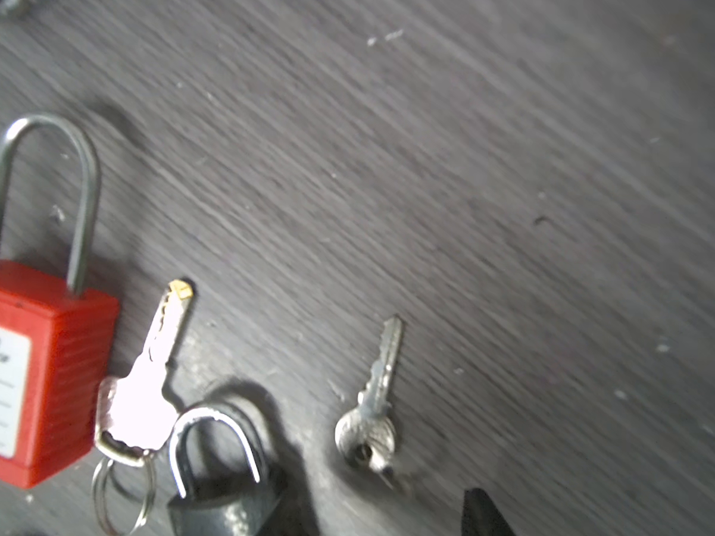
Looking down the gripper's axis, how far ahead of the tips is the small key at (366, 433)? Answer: 1.7 centimetres.
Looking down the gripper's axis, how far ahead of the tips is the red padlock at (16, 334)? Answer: 2.0 centimetres.
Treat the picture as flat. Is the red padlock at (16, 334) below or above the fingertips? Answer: Above.
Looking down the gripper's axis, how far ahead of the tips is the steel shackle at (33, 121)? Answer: 4.7 centimetres.
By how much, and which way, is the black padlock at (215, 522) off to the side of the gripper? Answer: Left: 4.3 centimetres.
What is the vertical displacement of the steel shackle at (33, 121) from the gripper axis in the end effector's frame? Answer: Up: 7.5 centimetres.
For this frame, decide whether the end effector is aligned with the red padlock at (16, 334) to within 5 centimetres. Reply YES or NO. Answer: NO.
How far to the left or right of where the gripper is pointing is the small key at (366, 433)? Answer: Left: 0.4 centimetres.
